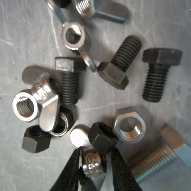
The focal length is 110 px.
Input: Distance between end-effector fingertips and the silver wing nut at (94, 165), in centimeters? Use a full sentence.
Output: The Euclidean distance from the gripper fingertips to the silver wing nut at (94, 165) is 1.1 centimetres.
